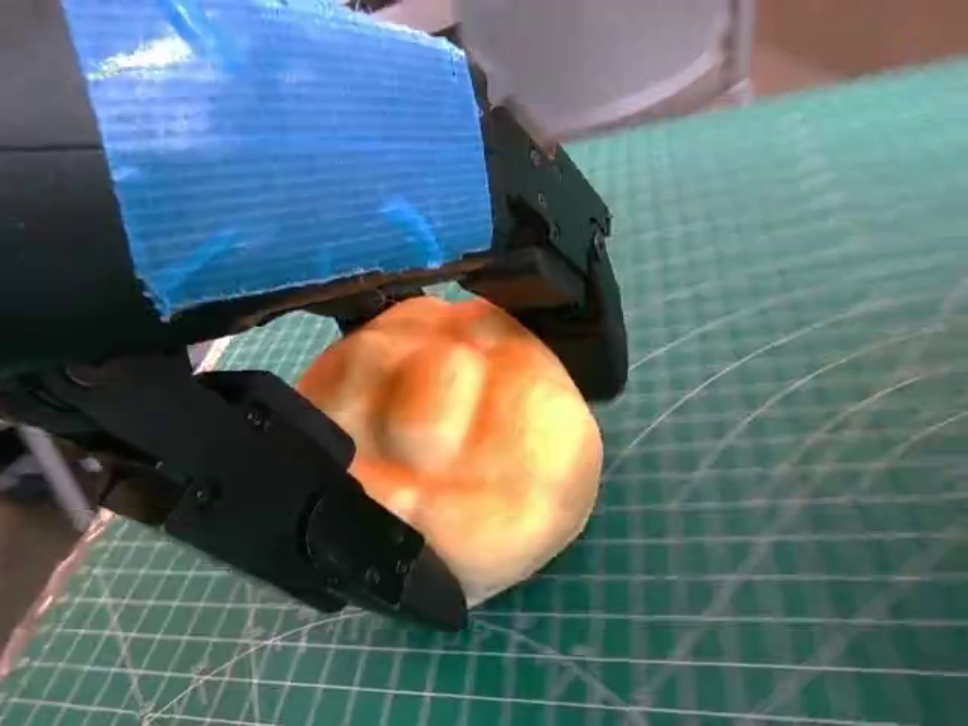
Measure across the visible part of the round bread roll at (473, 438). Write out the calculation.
Physical size: about 7.0 cm
Opposite edges: (378, 316), (560, 550)
Size in pixels = sqrt((560 - 378)^2 + (550 - 316)^2) = 296 px
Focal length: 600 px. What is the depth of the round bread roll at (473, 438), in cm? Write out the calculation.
Distance = focal length * physical size / size in pixels = 600 * 7.0 / 296 = 14.2 cm
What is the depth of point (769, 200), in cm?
23.5
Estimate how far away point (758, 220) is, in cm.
22.8
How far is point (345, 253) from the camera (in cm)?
7.0
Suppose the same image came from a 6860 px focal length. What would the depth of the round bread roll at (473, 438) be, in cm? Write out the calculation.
Distance = focal length * physical size / size in pixels = 6860 * 7.0 / 296 = 162.2 cm
